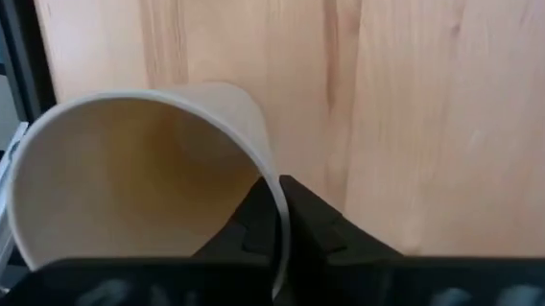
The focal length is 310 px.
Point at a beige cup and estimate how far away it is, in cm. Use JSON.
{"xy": [142, 161], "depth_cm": 14.8}
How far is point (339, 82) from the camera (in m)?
0.172
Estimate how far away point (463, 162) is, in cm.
17.2
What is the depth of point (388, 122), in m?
0.173
